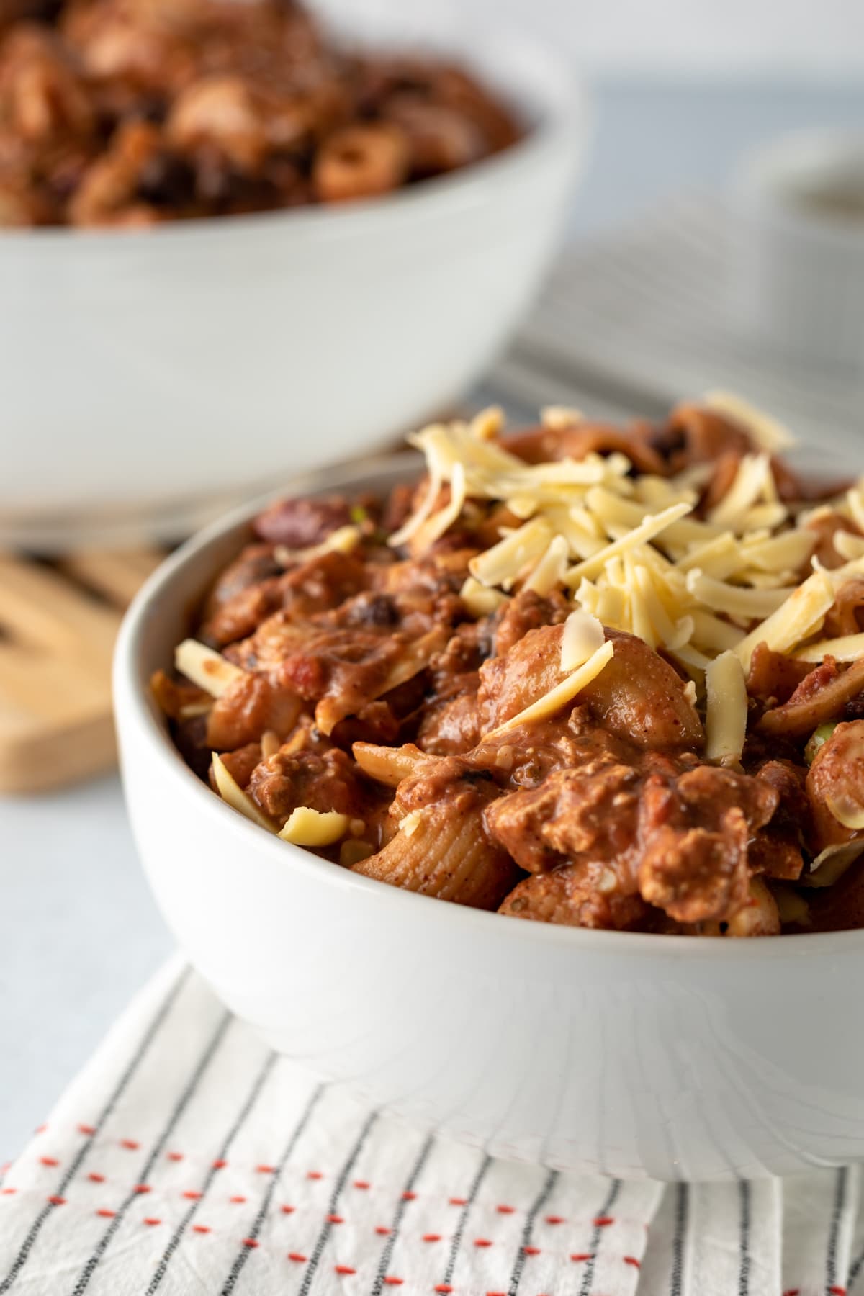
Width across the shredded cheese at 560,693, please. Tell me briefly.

Around 0.3 cm across.

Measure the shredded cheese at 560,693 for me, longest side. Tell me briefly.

close to 2.5 cm

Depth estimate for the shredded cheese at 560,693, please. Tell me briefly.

40.4 cm, roughly.

